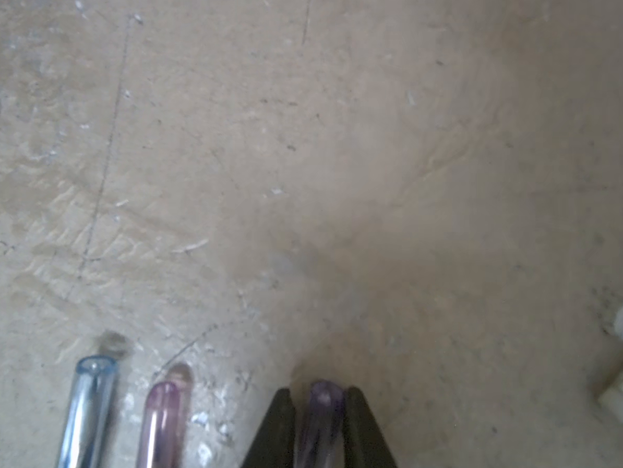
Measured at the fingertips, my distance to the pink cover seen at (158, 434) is 4.5 cm.
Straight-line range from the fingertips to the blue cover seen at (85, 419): 6.4 cm.
